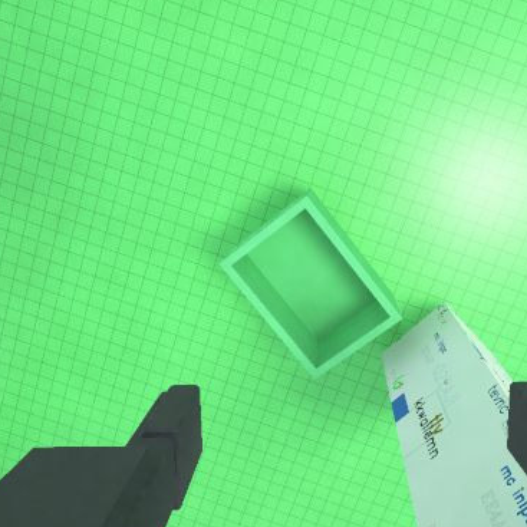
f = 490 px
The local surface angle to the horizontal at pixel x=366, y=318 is 89°.
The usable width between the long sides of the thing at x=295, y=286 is 0.06 m.
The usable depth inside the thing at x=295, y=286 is 0.05 m.
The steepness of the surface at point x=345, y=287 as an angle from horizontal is 0°.
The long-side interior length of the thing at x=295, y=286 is 0.09 m.
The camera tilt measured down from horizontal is 73°.
